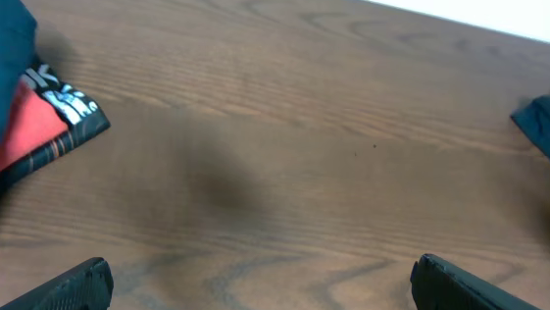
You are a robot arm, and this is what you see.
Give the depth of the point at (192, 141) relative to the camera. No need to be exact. Close to 39 cm.
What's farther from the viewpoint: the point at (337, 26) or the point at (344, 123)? The point at (337, 26) is deeper.
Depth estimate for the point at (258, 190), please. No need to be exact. That's 38 cm.
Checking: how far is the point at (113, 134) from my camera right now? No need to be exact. 37 cm or so.
